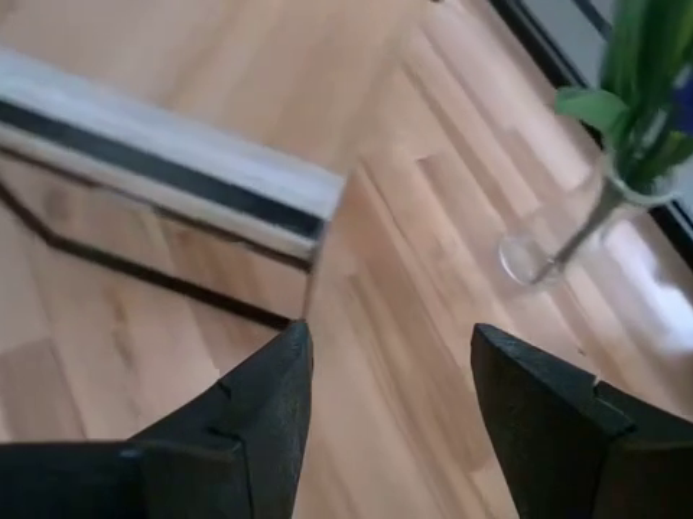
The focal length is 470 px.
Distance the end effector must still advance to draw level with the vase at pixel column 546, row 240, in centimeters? about 28.3 centimeters
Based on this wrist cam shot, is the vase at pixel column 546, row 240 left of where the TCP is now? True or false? false
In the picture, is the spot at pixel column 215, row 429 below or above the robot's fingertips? below
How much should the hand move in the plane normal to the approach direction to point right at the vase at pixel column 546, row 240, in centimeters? right: 15.2 centimeters, down: 6.8 centimeters
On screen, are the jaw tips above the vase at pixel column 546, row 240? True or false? false
